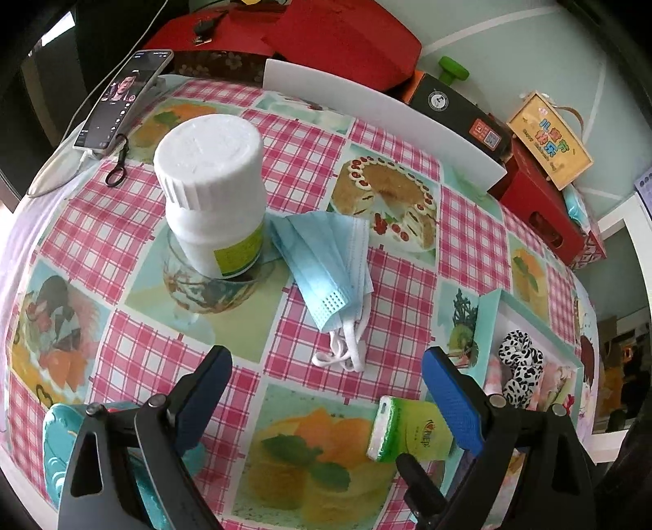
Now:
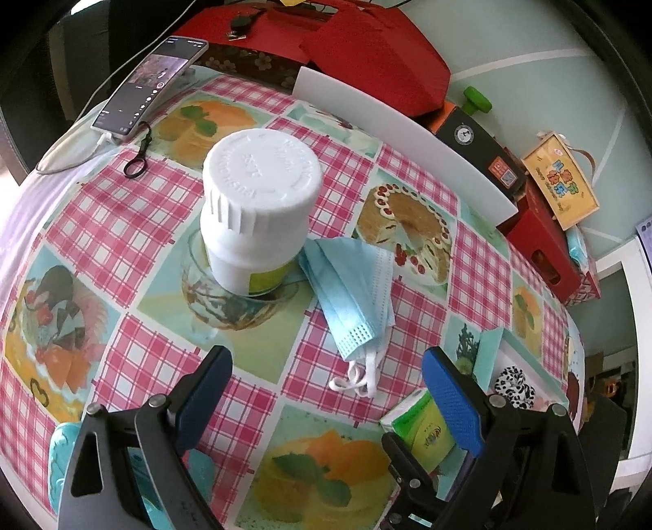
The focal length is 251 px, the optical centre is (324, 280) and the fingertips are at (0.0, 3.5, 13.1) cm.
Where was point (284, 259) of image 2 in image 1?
[244, 232]
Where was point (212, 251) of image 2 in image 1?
[177, 235]
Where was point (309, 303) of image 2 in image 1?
[287, 280]
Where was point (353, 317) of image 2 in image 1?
[325, 286]
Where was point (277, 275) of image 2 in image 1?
[244, 252]
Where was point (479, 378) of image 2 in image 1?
[480, 345]
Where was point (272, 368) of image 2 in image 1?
[253, 347]
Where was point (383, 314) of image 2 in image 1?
[360, 281]
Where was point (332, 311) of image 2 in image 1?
[305, 283]
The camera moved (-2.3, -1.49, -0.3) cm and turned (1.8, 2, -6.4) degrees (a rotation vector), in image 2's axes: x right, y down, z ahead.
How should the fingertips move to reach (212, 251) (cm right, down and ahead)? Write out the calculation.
Same point in image 1: (177, 235)
Lens distortion: too large to triangulate
Depth ~ 11.5 cm
Right of the camera ~ -5.6 cm
Down from the camera ~ -1.5 cm
Offset = (right, down, depth) - fingertips = (-5.6, -1.5, 11.5) - (0.0, 3.5, 13.1) = (-5.6, -5.0, -1.6) cm
Would closing now pinch that exact spot? no
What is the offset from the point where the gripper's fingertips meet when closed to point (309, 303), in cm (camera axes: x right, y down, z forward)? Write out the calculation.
Same point in image 1: (287, 280)
Lens distortion: small
Corrected for the turn = (287, 280) rotated by (-1.8, -2, 6.4) degrees = (278, 283)
Parallax in x = 278 - 309 = -31 px
Pixels from centre = 278 - 324 = -46 px
Depth = (focal length * move right - pixels from centre * move ahead) / parallax = (251 * (-2.3) - (-46) * (-0.3)) / (-31) = (-577.3 - 13.8) / (-31) = -591.1 / (-31) = 19.1 cm
Right of the camera = (x - centre x) * depth / focal length = (309 - 324) * 19.1 / 251 = -1.1 cm
Down from the camera = (y - centre y) * depth / focal length = (303 - 280) * 19.1 / 251 = 1.8 cm
Offset = (right, down, depth) - fingertips = (-1.1, 1.8, 19.1) - (0.0, 3.5, 13.1) = (-1.1, -1.7, 6.0) cm
Would closing now pinch that exact spot? no
